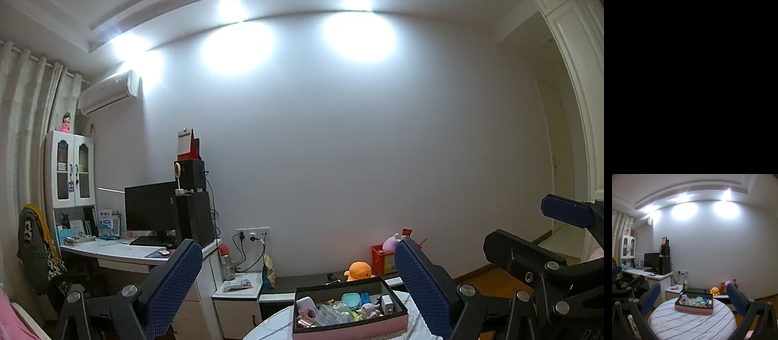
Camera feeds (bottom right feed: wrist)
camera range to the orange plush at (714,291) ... 4.2 feet.
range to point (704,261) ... 5.3 feet.
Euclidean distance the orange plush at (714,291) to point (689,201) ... 7.1 feet.
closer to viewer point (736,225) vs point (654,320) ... Point (654,320).
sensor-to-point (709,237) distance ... 5.3 feet.
